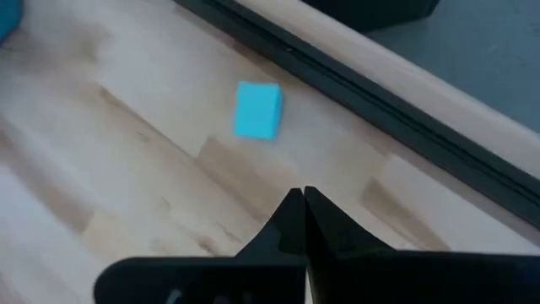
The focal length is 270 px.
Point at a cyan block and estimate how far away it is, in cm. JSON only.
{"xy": [259, 104], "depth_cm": 18.7}
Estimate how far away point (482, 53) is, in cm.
86.3
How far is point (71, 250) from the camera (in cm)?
25.5
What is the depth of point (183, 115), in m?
0.23
